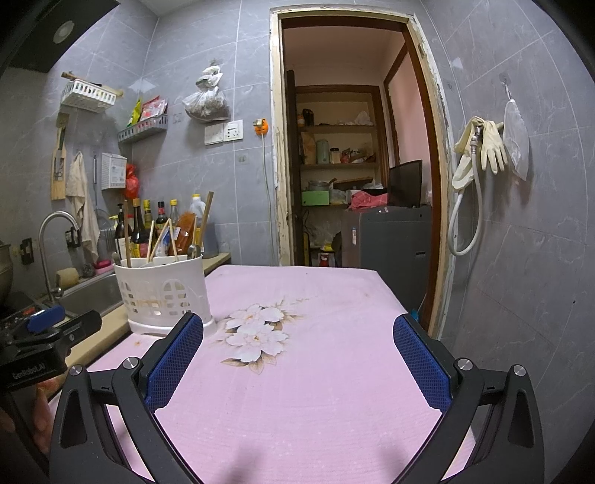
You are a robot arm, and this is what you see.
1. What's the depth to the spot at pixel (132,136)? Use m. No need to be exact. Return JSON.
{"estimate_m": 0.76}
2. Does the open doorway at pixel (354,167) appear closer to the camera than the spot at pixel (487,242) in this picture? Return JSON.
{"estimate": false}
3. Give me the direct distance from the grey appliance at pixel (391,238) to the open doorway at pixel (354,167). Use m. No need to be exact. Return JSON.
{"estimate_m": 1.09}
4. How much distance separates the camera from the grey appliance at pixel (391,238)? Use m. No need to be exact. Return JSON.
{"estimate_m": 1.21}
5. Need depth of the spot at pixel (225,211) from the camera. Use m. No need to be exact. Return JSON.
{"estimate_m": 0.89}
6. Can you tell how far the spot at pixel (274,94) is from the camera? Use m. No need to be exact. Return JSON.
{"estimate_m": 0.79}
